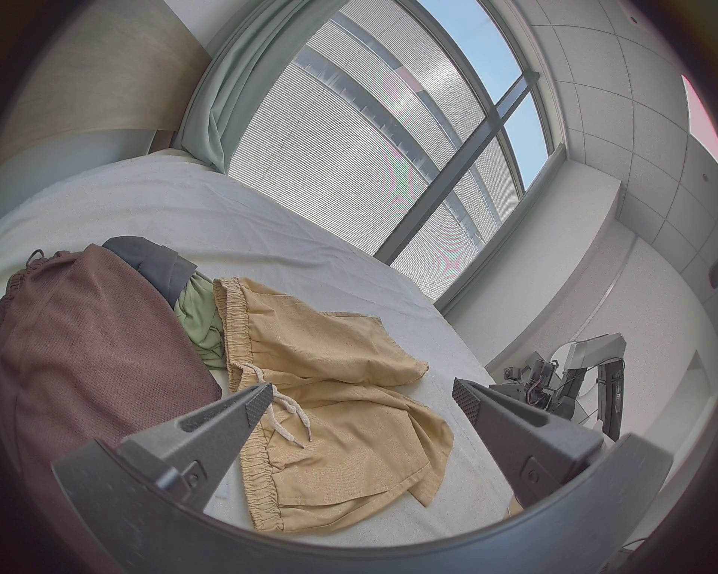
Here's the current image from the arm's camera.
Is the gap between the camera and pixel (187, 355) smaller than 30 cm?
yes
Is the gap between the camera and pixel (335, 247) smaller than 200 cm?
yes
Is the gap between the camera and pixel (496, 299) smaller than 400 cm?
yes
